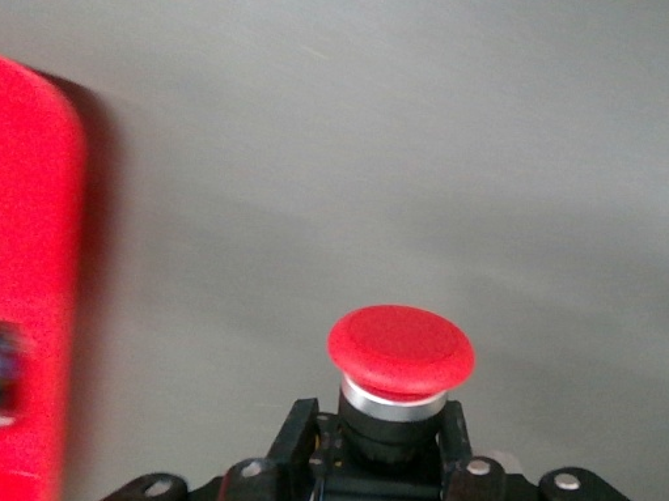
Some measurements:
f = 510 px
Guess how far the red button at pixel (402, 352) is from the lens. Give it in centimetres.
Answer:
12.3 cm
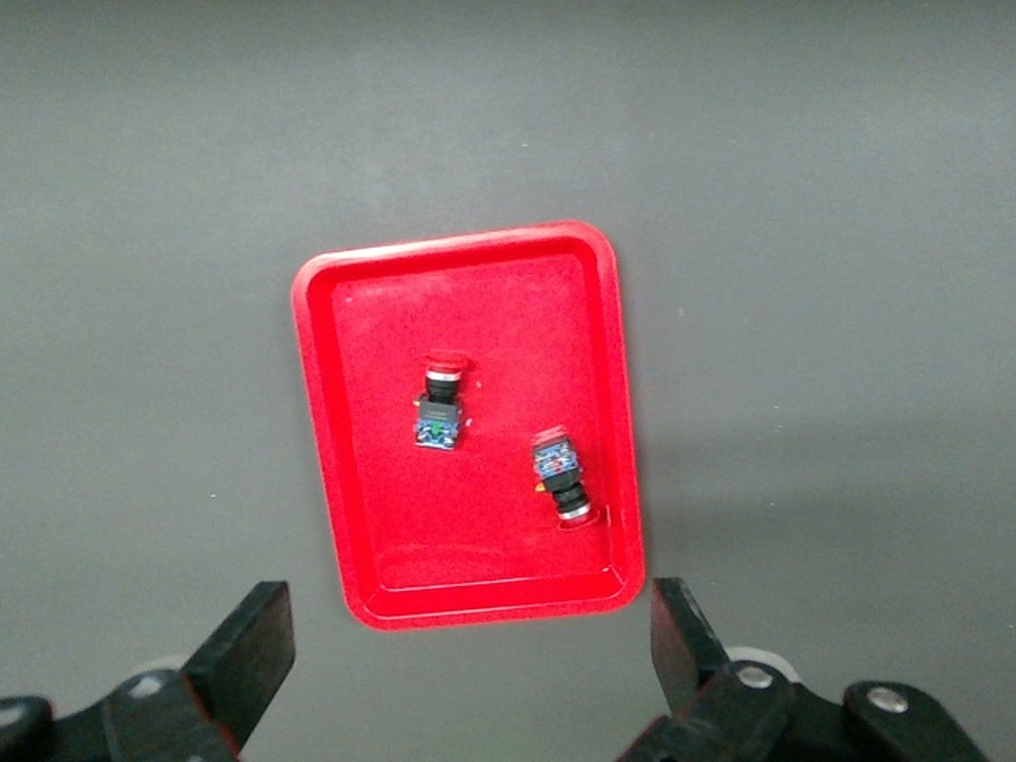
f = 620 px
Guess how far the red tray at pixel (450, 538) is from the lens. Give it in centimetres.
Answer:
55.9 cm
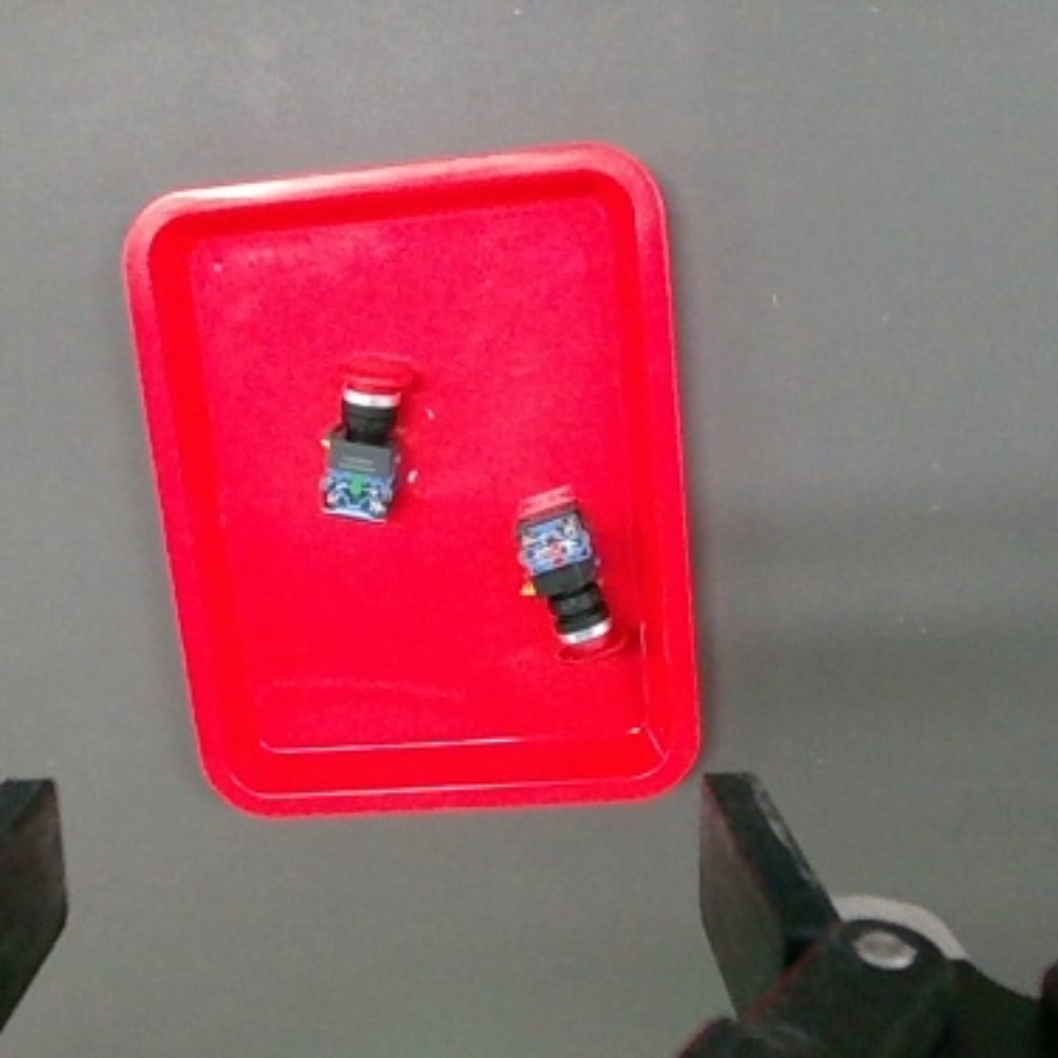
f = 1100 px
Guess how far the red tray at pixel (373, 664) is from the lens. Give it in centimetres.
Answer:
59.5 cm
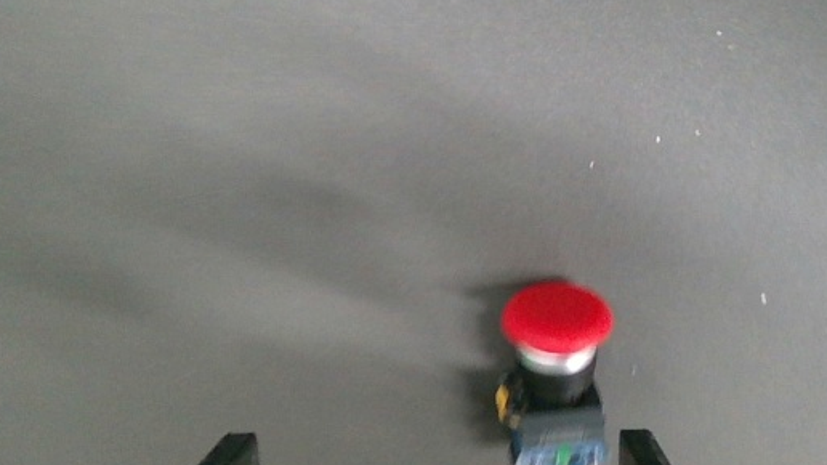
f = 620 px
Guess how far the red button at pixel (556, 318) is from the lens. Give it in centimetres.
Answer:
21.6 cm
